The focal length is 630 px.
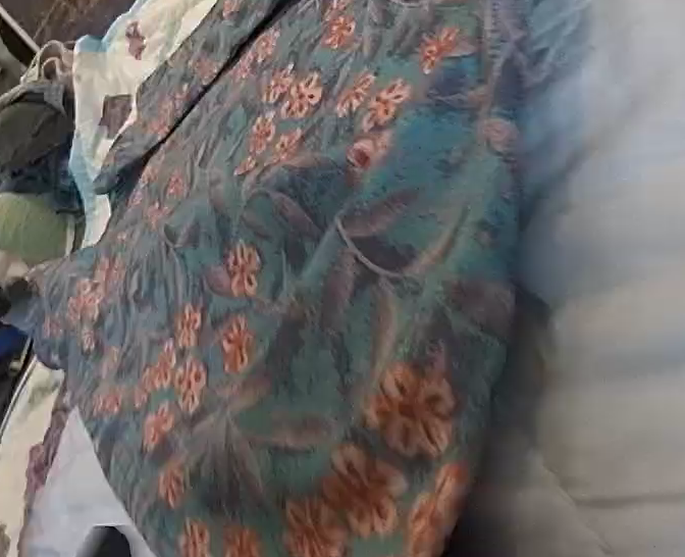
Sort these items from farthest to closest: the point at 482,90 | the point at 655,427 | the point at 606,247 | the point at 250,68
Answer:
the point at 250,68
the point at 482,90
the point at 606,247
the point at 655,427

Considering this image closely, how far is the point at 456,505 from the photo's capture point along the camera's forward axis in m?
0.10

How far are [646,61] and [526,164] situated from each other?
35 mm

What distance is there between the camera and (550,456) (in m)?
0.10

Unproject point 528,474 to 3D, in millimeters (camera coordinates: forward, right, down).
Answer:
(98, 32, 32)

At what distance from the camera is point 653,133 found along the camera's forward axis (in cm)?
10.5

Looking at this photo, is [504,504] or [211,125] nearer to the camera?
[504,504]

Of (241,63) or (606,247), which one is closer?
(606,247)

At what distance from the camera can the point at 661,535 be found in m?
0.07

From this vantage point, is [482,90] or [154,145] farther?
[154,145]

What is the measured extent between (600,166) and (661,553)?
69 mm

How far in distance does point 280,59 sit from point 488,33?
16.1 cm

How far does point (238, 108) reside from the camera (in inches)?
12.13

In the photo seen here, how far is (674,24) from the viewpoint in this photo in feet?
0.36

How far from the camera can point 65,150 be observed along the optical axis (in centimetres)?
130.6

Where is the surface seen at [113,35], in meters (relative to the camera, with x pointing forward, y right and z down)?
(1.297, -0.502, -0.574)

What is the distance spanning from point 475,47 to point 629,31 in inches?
1.59

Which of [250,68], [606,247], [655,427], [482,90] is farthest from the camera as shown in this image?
[250,68]

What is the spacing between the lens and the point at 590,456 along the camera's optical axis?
0.289 feet

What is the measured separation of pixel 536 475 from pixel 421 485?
0.067 feet

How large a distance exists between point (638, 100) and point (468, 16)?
63mm

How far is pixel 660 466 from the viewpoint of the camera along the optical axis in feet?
0.26

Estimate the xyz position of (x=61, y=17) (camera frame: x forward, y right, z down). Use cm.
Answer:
(138.4, -68.2, -68.8)
